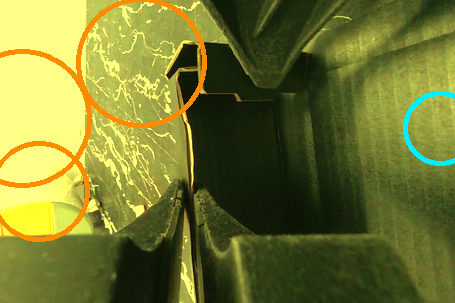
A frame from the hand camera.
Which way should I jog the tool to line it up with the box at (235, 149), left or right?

right

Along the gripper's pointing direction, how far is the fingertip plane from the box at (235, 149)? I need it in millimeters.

20

